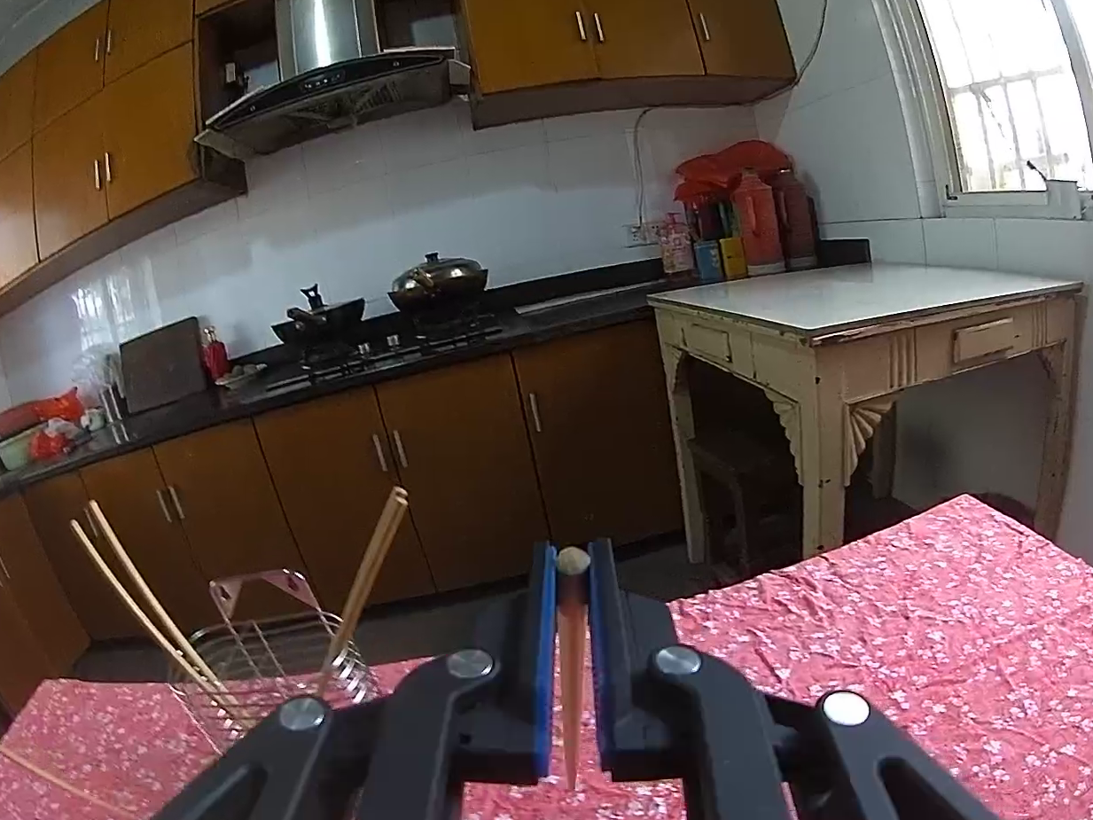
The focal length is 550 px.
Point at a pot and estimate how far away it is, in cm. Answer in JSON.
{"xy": [438, 284], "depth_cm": 150.2}
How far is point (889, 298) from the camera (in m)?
0.803
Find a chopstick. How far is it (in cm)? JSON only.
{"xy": [359, 599], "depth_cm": 28.4}
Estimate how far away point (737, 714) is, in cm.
6.4
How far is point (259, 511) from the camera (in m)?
1.375
